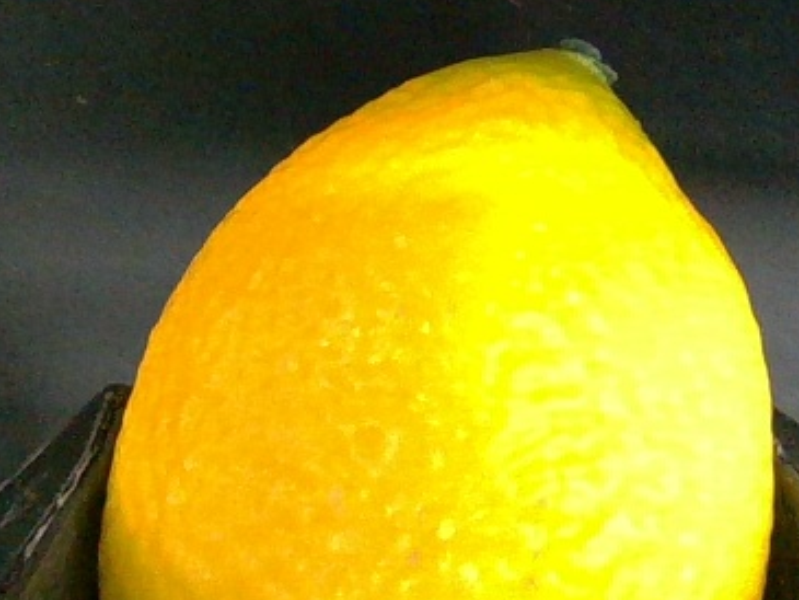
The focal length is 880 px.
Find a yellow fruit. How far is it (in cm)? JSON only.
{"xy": [441, 485], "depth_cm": 6.3}
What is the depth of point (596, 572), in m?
0.06
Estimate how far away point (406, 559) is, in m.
0.06
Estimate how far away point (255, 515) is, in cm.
6.4
